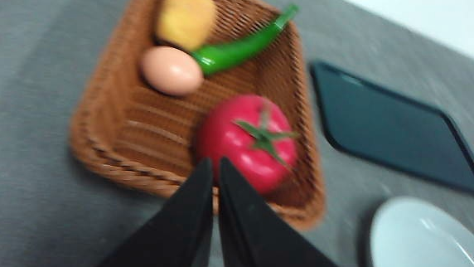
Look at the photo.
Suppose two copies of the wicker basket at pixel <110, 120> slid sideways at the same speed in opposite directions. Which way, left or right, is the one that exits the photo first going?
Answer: left
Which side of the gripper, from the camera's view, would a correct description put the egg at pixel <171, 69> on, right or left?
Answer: left
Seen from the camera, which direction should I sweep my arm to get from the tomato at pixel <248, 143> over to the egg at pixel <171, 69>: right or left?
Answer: left
